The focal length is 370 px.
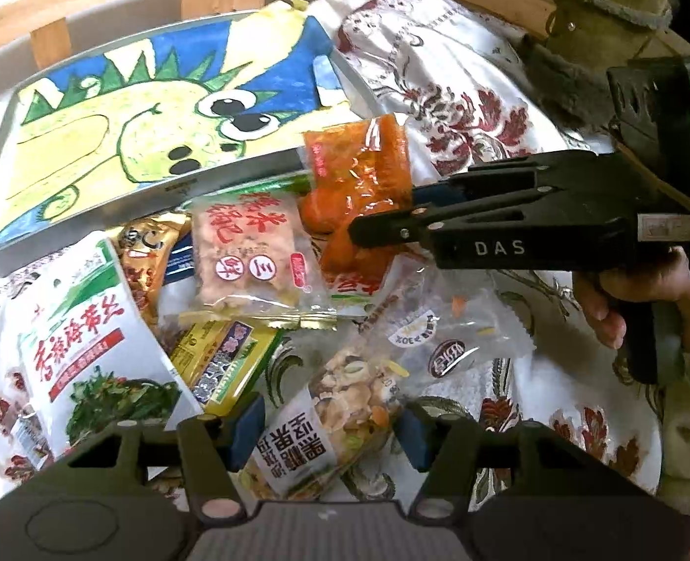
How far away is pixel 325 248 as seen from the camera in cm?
21.7

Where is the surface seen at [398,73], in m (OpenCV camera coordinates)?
(0.057, -0.217, 0.336)

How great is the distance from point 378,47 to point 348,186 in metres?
0.229

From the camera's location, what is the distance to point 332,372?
5.19 inches

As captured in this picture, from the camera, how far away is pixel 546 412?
180 millimetres

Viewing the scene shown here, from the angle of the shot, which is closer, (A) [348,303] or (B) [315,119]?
(A) [348,303]

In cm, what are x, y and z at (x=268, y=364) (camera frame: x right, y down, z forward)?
(-4.2, 4.6, 19.6)

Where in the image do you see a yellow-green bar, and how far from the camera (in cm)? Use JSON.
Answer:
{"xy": [223, 360], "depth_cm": 18.4}

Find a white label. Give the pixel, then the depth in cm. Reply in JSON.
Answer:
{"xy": [297, 446], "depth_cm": 11.7}

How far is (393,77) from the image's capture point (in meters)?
0.339

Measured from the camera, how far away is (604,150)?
0.982 feet

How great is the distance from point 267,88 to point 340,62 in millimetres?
74

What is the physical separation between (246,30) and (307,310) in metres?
0.352

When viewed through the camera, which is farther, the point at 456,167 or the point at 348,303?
the point at 456,167

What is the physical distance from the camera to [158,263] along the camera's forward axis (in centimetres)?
20.6

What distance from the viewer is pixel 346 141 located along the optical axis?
8.29 inches

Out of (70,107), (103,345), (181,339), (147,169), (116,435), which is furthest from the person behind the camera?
(70,107)

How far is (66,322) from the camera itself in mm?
166

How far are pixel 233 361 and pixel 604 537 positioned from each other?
18.0 centimetres
